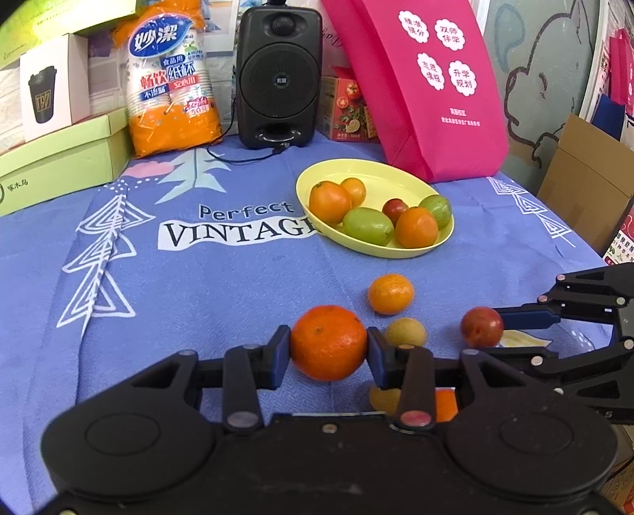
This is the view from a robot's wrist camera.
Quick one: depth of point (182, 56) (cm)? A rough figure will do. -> 32 cm
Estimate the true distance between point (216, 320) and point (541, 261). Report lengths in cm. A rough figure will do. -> 35 cm
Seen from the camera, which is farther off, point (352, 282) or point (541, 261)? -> point (541, 261)
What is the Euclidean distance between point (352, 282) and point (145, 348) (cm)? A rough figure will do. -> 17 cm
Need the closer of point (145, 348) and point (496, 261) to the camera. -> point (145, 348)
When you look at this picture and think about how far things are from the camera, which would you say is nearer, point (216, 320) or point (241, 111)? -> point (216, 320)
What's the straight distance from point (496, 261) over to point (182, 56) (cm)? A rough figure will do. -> 51 cm
